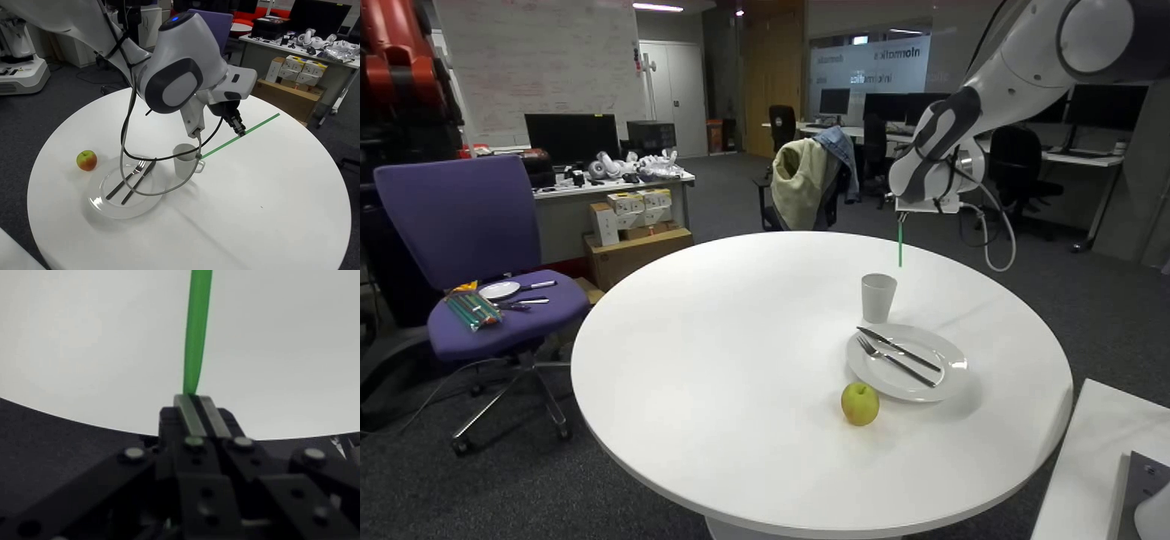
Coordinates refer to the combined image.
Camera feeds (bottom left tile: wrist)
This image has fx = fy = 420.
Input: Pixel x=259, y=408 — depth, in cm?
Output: ~64.9 cm
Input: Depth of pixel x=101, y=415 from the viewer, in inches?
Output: ~24.3 in
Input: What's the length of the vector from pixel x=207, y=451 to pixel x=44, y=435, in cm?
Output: ~232.3 cm
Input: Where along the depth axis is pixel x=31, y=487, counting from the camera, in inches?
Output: ~116.4 in
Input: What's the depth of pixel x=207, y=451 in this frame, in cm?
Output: ~12.4 cm
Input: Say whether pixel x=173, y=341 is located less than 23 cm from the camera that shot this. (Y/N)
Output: N
